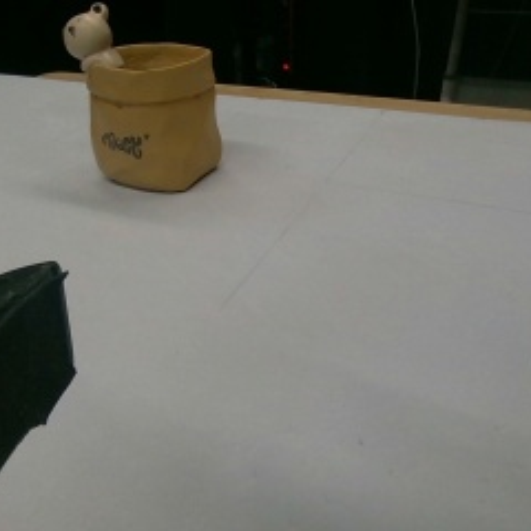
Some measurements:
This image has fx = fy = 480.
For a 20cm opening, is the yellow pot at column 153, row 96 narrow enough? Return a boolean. True
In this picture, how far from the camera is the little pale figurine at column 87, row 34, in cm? 27.0cm
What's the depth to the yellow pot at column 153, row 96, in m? 0.271m
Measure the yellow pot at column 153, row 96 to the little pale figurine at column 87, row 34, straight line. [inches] 2.0in
